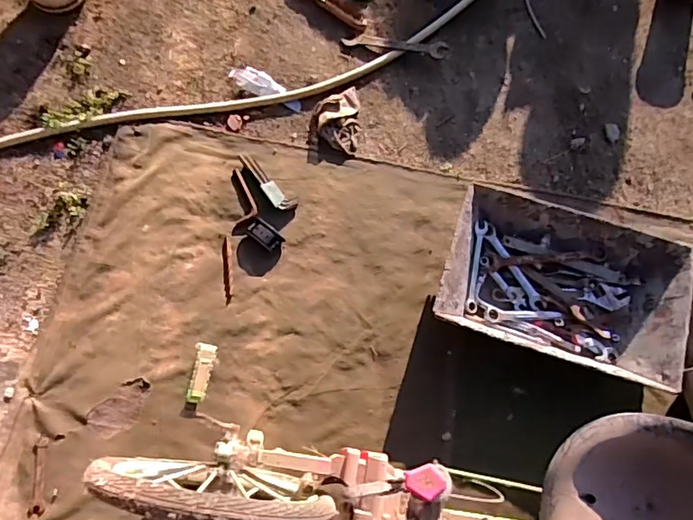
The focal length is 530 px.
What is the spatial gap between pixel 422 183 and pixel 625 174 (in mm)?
495

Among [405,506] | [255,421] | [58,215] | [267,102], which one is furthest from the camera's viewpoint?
[267,102]

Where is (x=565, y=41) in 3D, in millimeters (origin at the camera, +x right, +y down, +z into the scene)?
(559, -557, 1341)

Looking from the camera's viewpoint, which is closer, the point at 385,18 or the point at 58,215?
the point at 58,215

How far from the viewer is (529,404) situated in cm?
102.6

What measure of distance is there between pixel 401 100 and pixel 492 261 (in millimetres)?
459

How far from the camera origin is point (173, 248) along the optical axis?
1121mm

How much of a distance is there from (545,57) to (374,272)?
72.2 centimetres

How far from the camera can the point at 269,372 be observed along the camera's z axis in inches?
41.40

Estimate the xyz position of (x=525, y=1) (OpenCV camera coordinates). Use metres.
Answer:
(0.465, -0.672, 1.366)

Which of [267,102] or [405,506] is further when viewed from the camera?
[267,102]

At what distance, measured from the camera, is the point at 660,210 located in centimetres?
122.2

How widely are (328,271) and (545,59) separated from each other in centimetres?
78.2

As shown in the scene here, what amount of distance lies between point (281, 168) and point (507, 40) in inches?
26.33

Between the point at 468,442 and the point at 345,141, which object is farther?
the point at 345,141

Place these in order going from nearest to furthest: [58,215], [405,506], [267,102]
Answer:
[405,506]
[58,215]
[267,102]

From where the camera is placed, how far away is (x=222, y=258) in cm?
111.8

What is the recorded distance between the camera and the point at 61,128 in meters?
1.19

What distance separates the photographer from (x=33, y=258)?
111.4 cm

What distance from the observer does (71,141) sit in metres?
1.18

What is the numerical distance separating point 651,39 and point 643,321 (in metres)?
0.78

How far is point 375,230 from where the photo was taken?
115.3 cm

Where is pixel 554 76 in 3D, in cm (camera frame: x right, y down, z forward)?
(51.9, -45.9, 131.4)
